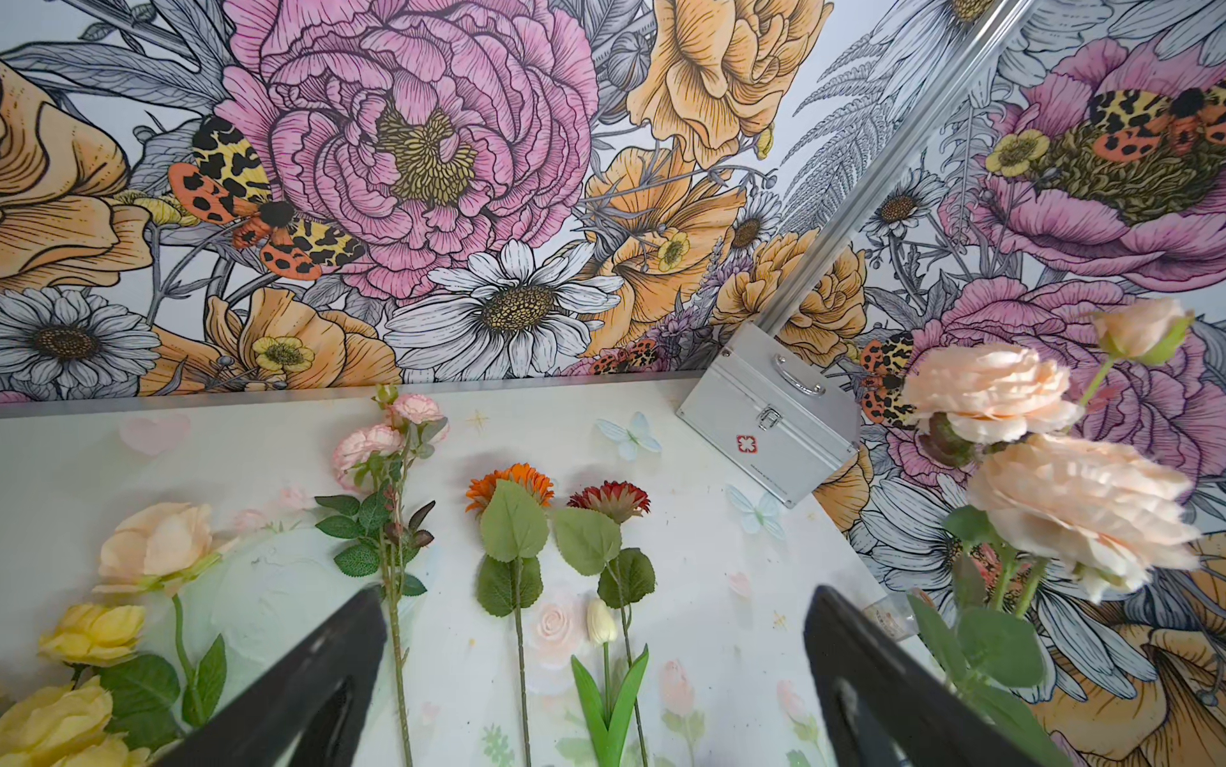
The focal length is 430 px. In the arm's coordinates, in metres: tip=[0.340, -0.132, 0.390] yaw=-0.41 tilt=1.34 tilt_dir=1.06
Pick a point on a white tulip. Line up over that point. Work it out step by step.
White tulip: at (599, 620)
Spot straight below the gripper: below the picture
Offset right in the picture ≈ 0.155 m
Offset up in the picture ≈ 0.142 m
Picture right, in the arm's axes = (cos(yaw), sin(yaw)) = (cos(-0.41), sin(-0.41)) = (0.917, -0.399)
Picture up, in the arm's axes = (-sin(yaw), cos(yaw)) = (0.399, 0.917)
Move = offset right × picture right + offset up × picture up = 0.155 × (0.917, -0.399) + 0.142 × (0.399, 0.917) = (0.199, 0.068) m
New position = tip + move = (0.340, -0.132) + (0.199, 0.068) = (0.539, -0.064) m
Distance to move = √(0.199² + 0.068²) = 0.210 m
Lined up before moving (within 0.02 m)? 0.210 ≥ 0.02, so no
